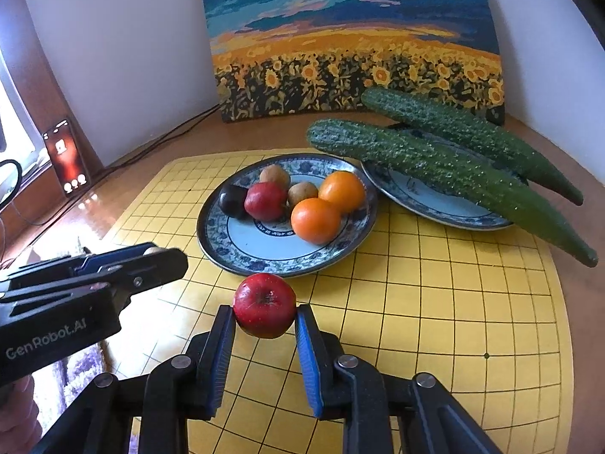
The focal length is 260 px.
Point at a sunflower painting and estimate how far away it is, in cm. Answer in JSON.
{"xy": [302, 35], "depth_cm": 30.3}
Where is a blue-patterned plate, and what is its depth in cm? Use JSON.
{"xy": [250, 246], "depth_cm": 19.7}
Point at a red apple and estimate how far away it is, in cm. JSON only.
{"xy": [264, 301], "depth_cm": 11.0}
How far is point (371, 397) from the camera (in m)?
0.060
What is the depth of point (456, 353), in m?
0.109
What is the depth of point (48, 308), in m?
0.060
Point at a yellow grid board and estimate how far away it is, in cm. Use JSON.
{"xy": [467, 307], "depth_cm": 12.4}
